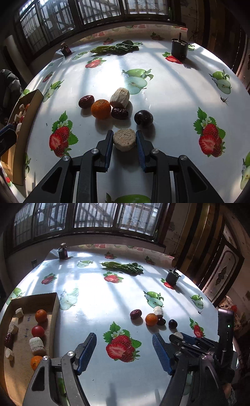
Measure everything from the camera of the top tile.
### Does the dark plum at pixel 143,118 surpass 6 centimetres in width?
No.

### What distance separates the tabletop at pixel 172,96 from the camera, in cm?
16.1 centimetres.

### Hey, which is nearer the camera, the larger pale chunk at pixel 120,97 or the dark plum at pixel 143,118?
The dark plum.

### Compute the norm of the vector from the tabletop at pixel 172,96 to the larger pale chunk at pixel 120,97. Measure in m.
0.096 metres.

